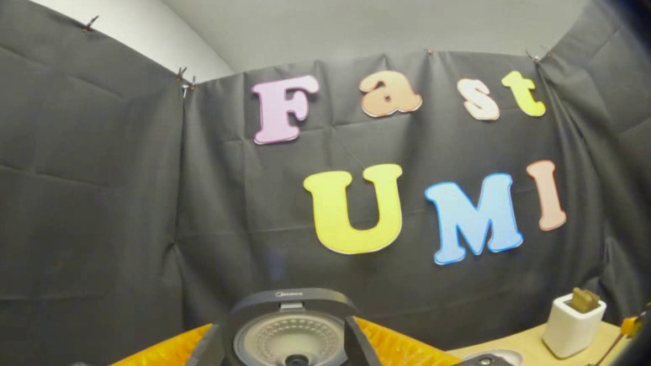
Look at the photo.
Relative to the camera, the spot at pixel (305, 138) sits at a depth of 42 inches.
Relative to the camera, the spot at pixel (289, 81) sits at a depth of 47 inches.
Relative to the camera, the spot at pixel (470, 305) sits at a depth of 30 inches.
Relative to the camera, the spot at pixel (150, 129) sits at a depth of 38 inches.
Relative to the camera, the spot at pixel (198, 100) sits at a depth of 48 inches.
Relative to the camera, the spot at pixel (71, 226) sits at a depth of 21 inches.
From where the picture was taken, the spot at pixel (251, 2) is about 87 inches away.
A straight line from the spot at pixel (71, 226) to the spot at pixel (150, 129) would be 24 inches long.
